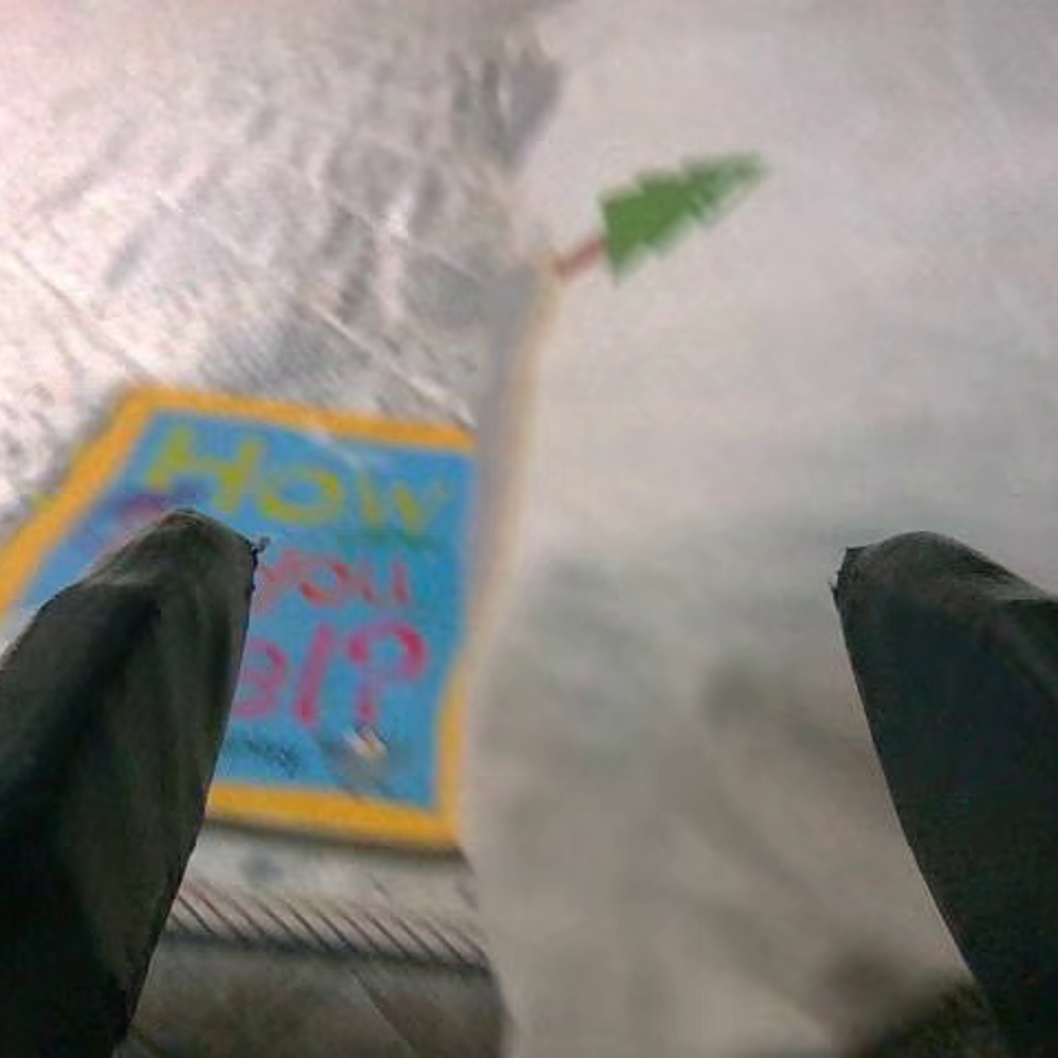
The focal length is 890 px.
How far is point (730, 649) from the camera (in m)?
0.174
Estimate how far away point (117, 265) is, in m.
0.466
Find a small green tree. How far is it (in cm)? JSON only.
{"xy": [677, 208], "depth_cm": 23.2}
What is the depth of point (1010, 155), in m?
0.195
